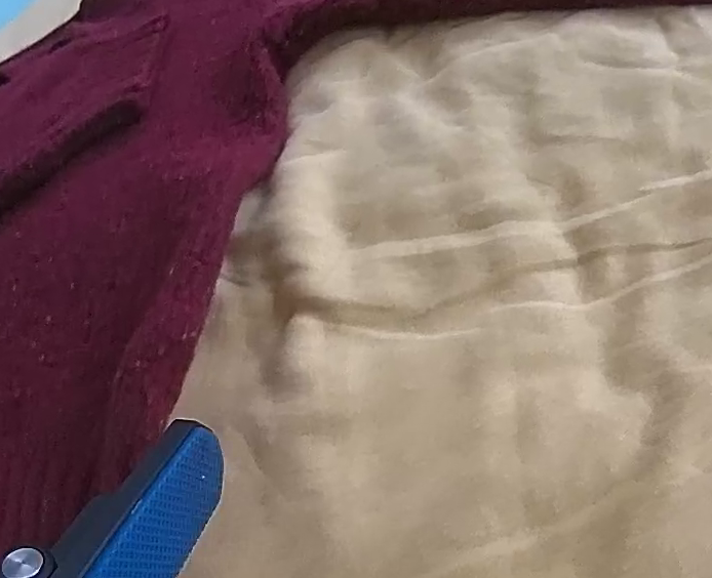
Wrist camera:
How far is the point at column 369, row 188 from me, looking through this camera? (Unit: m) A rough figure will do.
Around 0.24 m
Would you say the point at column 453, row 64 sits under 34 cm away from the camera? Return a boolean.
True
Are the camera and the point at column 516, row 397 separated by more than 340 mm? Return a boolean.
False
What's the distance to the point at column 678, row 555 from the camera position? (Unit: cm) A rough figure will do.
Around 14 cm
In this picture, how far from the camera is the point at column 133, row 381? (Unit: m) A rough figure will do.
Around 0.19 m
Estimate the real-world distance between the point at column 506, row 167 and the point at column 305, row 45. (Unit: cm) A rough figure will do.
Around 13 cm
